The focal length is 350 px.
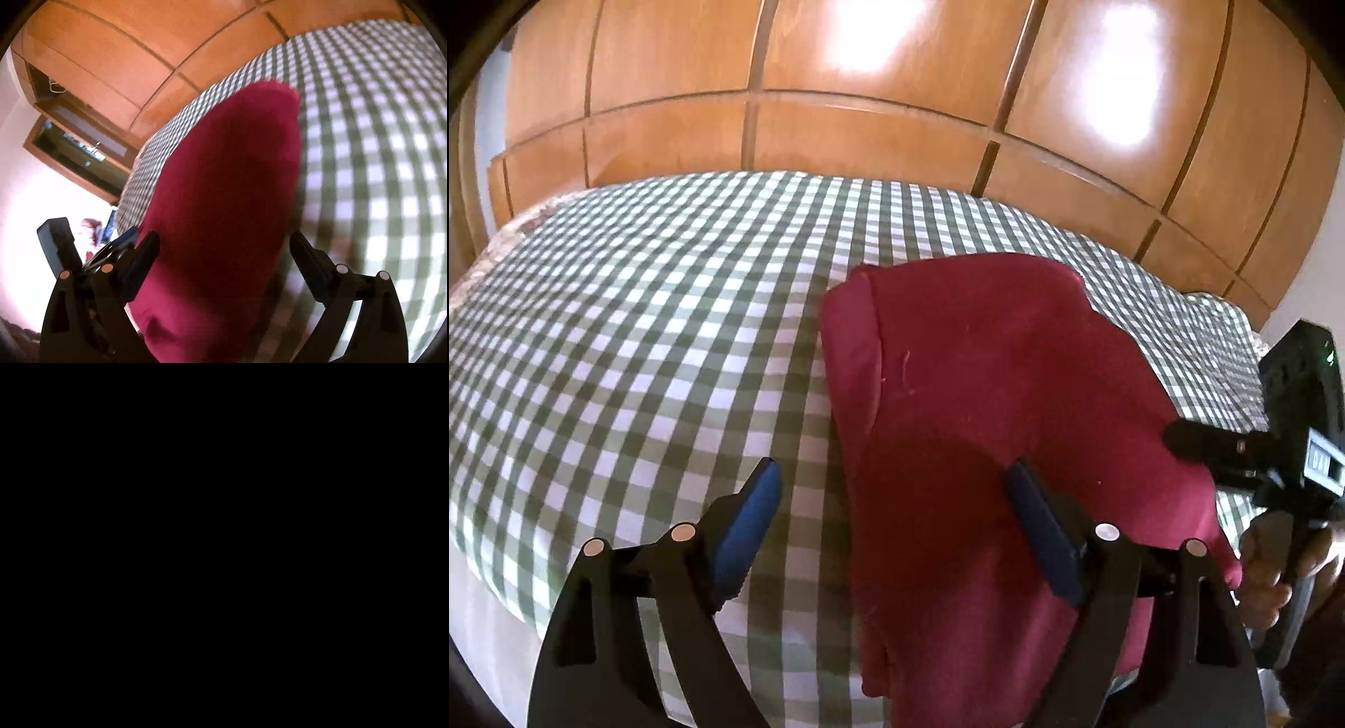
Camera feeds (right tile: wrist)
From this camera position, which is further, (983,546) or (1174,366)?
(1174,366)

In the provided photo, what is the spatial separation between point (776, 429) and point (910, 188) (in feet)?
1.44

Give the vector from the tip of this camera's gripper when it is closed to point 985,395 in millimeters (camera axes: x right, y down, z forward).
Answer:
(41, -26, 27)

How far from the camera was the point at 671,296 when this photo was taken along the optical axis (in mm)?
234

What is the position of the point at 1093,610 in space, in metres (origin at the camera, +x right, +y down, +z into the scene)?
(0.037, 0.044, 0.047)

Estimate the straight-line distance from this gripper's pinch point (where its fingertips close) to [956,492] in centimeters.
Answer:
2.5

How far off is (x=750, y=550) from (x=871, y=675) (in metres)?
0.07

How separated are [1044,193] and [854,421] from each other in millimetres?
559

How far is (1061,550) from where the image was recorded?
7.4cm

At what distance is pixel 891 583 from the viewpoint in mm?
109

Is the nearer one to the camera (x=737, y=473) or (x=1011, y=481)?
(x=1011, y=481)

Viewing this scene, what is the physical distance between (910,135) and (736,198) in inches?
11.00

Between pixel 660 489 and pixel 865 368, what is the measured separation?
0.12m

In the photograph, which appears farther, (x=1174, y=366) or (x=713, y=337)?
(x=1174, y=366)

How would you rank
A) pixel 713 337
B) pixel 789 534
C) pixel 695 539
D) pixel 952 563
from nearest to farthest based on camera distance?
1. pixel 695 539
2. pixel 952 563
3. pixel 789 534
4. pixel 713 337

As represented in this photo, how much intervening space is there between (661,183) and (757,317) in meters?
0.39

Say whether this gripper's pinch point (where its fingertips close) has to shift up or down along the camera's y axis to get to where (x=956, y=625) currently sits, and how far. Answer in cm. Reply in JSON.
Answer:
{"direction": "down", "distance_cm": 4.9}

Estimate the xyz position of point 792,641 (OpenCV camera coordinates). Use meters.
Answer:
(-0.043, 0.109, 0.108)

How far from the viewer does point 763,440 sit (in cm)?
17.1

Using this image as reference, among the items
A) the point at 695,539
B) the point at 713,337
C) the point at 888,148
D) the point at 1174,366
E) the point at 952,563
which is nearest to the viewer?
the point at 695,539

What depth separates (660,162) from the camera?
421 mm

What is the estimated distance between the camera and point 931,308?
19.2 cm

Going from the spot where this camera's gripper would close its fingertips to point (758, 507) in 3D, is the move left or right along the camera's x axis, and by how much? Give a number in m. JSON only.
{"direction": "left", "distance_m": 0.041}

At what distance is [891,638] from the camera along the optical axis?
0.318ft

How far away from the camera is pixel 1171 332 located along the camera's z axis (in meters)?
0.41

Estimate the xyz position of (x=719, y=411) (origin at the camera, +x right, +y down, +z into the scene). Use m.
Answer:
(-0.100, 0.019, 0.178)

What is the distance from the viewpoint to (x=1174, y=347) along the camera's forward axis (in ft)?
1.27
